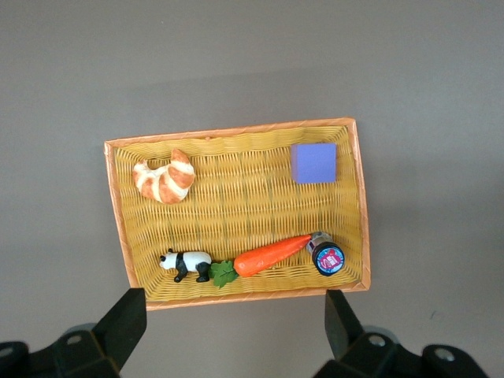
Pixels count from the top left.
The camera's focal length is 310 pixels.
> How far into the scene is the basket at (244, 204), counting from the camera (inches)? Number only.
21.4
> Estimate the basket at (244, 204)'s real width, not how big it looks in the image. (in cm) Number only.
27.8
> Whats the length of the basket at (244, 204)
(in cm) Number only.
39.7
